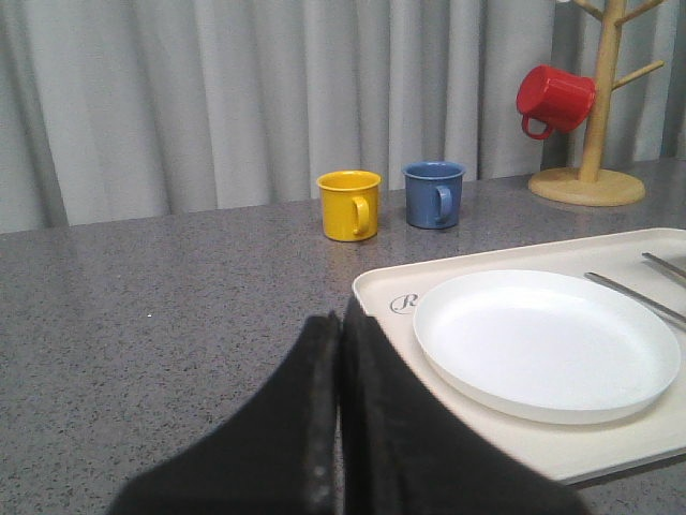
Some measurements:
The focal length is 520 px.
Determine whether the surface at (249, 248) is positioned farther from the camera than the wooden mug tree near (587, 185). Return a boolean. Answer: False
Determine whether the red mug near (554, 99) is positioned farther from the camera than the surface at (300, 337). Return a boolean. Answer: True
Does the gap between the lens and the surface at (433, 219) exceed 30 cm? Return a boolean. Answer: True
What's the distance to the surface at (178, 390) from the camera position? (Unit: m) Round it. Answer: 0.39
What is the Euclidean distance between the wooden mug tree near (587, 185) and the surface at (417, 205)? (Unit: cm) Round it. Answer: 28
